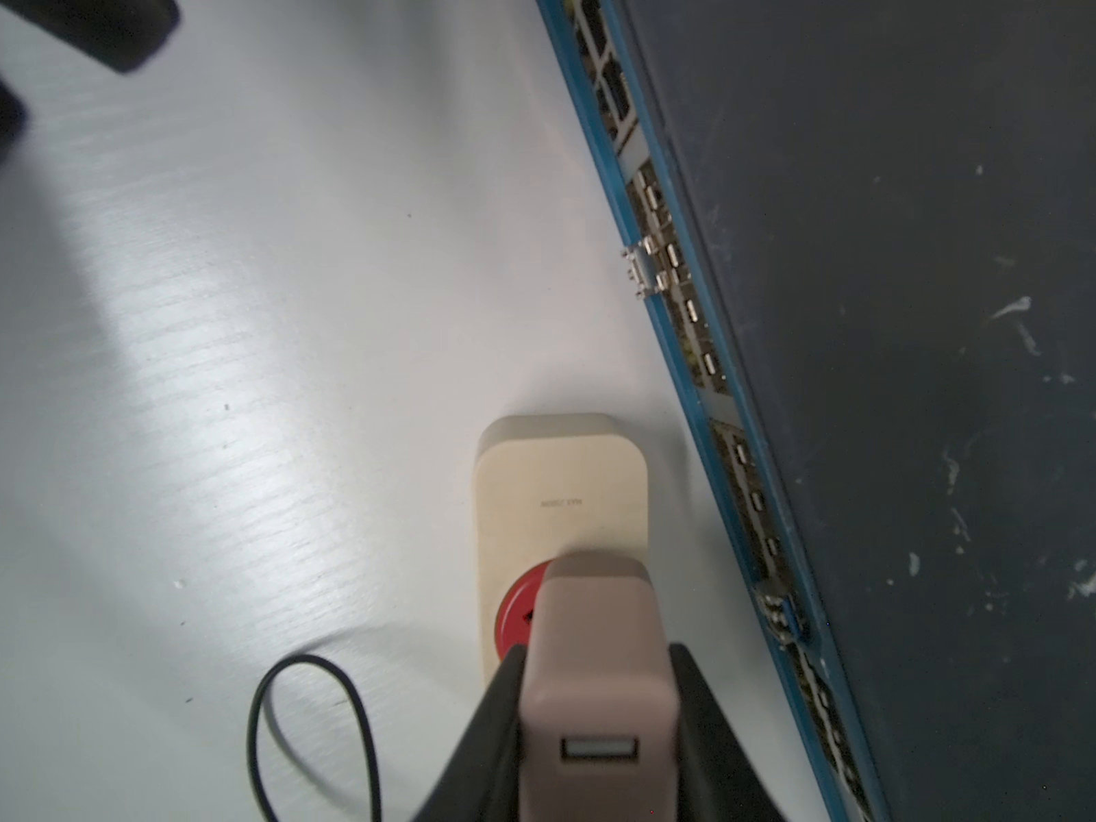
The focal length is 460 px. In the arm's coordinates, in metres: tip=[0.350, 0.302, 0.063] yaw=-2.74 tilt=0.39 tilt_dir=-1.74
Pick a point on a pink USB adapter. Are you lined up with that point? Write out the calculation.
Pink USB adapter: pixel (601, 639)
Going straight down, the gripper lands at: (598, 667)
Gap right in the picture: about -0.002 m
Gap up in the picture: about 0.015 m
Picture right, in the arm's axes = (cos(yaw), sin(yaw)) = (cos(-2.74), sin(-2.74)) = (-0.920, -0.391)
Picture up, in the arm's axes = (-sin(yaw), cos(yaw)) = (0.391, -0.920)
Move = gap right * picture right + gap up * picture up = -0.002 * (-0.920, -0.391) + 0.015 * (0.391, -0.920) = (0.008, -0.013) m
Goal = tip + move = (0.350, 0.302) + (0.008, -0.013) = (0.358, 0.289) m
Length of the move = sqrt(0.008^2 + (-0.013)^2) = 0.015 m
Lined up (within 0.02 m)? 0.015 < 0.02, so yes
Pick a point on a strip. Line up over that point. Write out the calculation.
Strip: pixel (557, 482)
Going straight down, the gripper lands at: (598, 667)
Gap right in the picture: about -0.005 m
Gap up in the picture: about 0.030 m
Picture right, in the arm's axes = (cos(yaw), sin(yaw)) = (cos(-2.74), sin(-2.74)) = (-0.920, -0.391)
Picture up, in the arm's axes = (-sin(yaw), cos(yaw)) = (0.391, -0.920)
Move = gap right * picture right + gap up * picture up = -0.005 * (-0.920, -0.391) + 0.030 * (0.391, -0.920) = (0.016, -0.026) m
Goal = tip + move = (0.350, 0.302) + (0.016, -0.026) = (0.366, 0.276) m
Length of the move = sqrt(0.016^2 + (-0.026)^2) = 0.031 m
Lined up before the move (within 0.02 m)? 0.031 >= 0.02, so no
